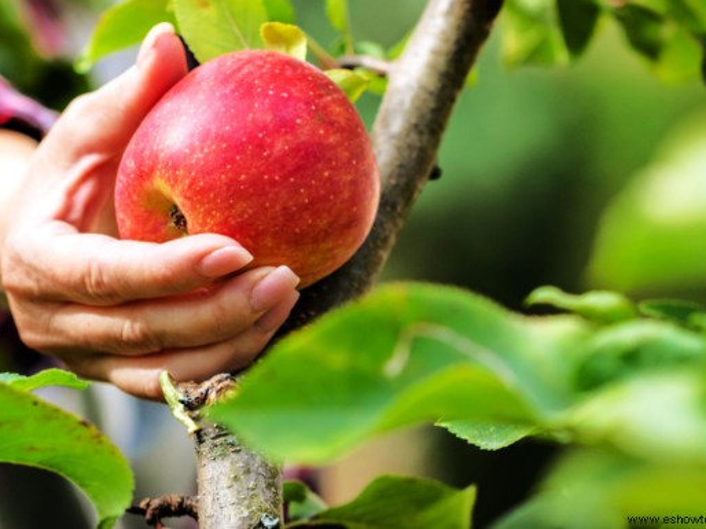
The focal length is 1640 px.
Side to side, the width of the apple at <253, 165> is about 76 millimetres.
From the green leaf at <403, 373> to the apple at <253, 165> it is 157 millimetres.
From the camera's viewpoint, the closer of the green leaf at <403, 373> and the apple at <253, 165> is the green leaf.
